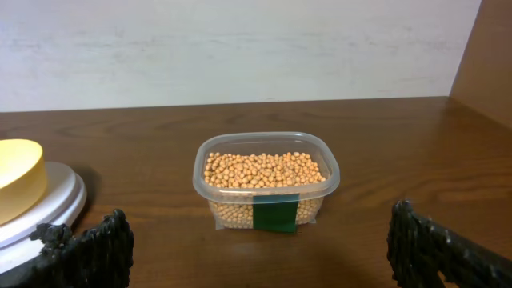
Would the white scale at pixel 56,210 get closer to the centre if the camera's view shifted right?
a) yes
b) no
b
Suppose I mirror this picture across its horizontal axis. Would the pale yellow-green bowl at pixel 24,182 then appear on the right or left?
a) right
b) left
b
